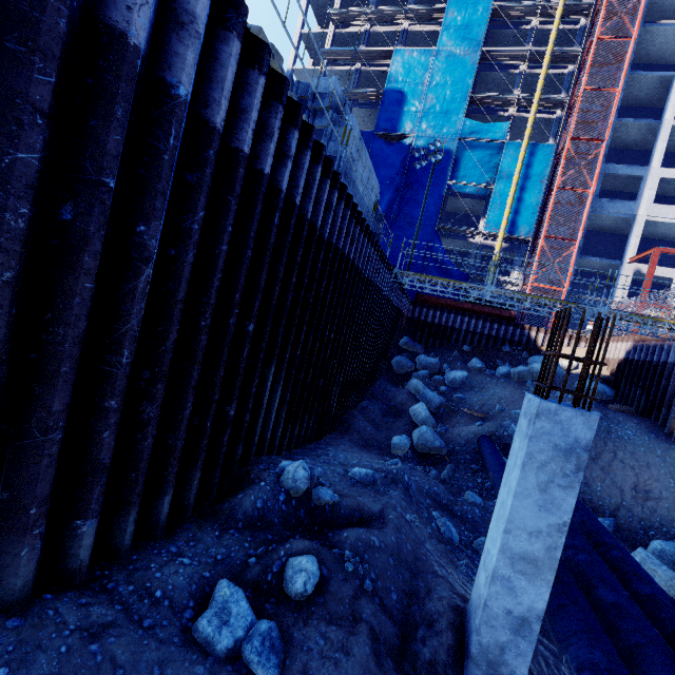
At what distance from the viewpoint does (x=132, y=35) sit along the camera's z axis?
246 centimetres

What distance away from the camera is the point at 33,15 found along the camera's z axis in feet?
6.43

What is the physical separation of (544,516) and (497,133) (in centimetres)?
3492

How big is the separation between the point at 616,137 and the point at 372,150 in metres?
22.2

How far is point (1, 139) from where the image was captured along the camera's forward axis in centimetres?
198

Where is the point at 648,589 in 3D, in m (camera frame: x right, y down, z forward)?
(5.30, 4.29, 5.75)

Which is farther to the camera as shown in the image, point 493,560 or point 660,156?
point 660,156

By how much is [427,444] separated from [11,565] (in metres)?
12.3

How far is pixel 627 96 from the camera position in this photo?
102 feet

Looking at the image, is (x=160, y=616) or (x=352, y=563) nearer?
(x=160, y=616)

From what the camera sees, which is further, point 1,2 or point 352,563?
point 352,563

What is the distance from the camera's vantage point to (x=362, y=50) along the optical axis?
33.7 m

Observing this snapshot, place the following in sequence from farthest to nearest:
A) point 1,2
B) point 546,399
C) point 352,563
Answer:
point 352,563 > point 546,399 > point 1,2

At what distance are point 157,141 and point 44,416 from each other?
7.88 feet

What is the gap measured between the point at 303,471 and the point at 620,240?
39.8 m

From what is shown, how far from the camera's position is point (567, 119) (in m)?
29.2

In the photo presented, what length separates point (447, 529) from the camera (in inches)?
307

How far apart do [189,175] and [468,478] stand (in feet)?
40.8

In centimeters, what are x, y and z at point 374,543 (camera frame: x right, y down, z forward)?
(57, 313, 512)

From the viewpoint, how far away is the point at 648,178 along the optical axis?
1105 inches

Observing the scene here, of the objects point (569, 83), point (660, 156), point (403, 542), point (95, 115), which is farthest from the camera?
point (569, 83)

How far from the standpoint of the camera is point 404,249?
104ft

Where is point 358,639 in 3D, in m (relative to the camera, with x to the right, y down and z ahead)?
(0.22, 3.19, 3.57)
